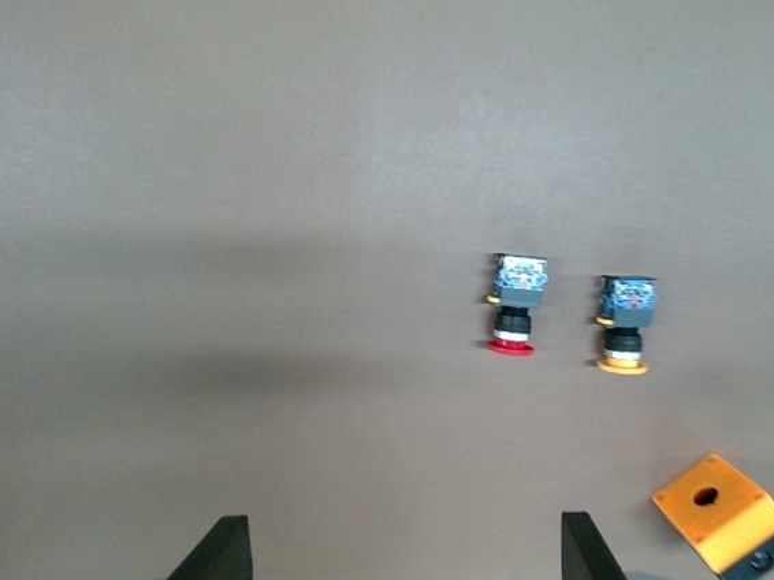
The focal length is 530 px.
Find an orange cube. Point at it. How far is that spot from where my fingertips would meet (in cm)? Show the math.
Where the fingertips would meet: at (406, 523), depth ~ 16.4 cm
Orange cube: at (721, 508), depth ~ 42.9 cm
Forward = object depth - fingertip depth = 42.9 - 16.4 = 26.5 cm
Right of the fingertips ~ 24.0 cm
Down from the fingertips ~ 8.6 cm
Total distance = sqrt(forward**2 + right**2 + down**2) = sqrt(26.5**2 + 24.0**2 + 8.6**2) = 36.8 cm
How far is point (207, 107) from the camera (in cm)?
37.3
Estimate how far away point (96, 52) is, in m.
0.358
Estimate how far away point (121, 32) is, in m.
0.357
